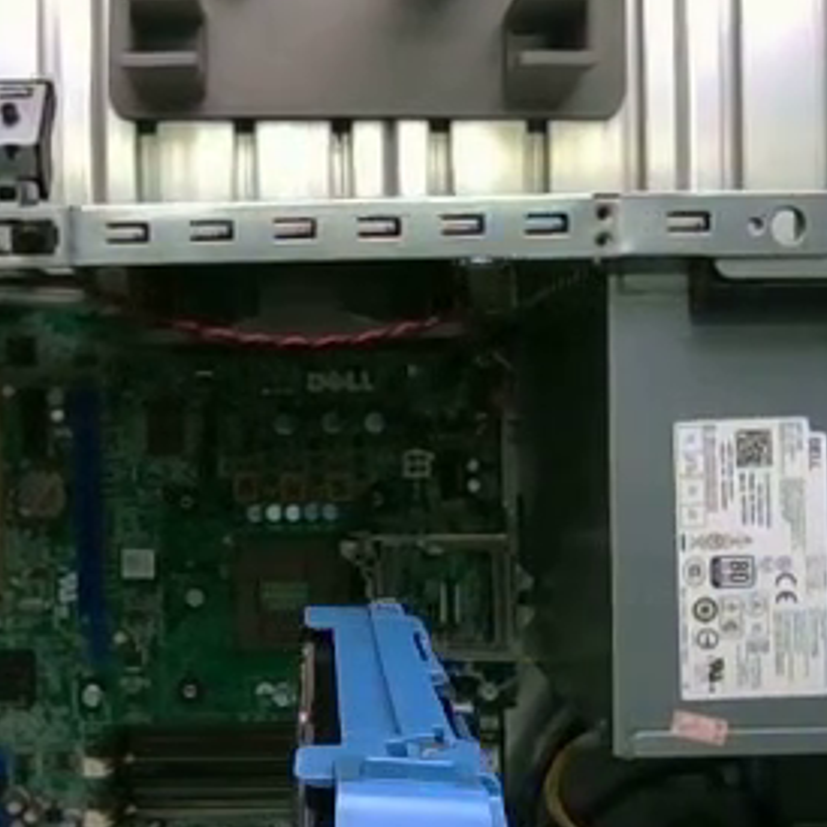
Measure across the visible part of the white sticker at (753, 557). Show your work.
Actual span ~ 7.6 cm
Edges: (750, 420), (757, 694)
Span in pixels = sqrt((757 - 750)**2 + (694 - 420)**2) = 274 px
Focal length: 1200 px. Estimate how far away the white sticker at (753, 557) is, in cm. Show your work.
Depth = focal length * actual span / span in pixels = 1200 * 7.6 / 274 = 33.3 cm
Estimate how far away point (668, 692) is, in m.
0.330
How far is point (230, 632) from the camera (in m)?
0.470
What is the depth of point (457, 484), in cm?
46.8
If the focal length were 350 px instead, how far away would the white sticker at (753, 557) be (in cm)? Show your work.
Depth = focal length * actual span / span in pixels = 350 * 7.6 / 274 = 9.7 cm
